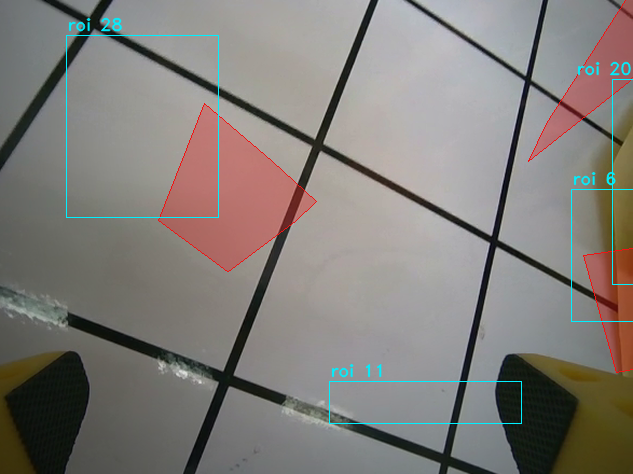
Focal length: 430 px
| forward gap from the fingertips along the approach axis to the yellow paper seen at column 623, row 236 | 137 mm |
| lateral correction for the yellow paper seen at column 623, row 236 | 184 mm to the right |
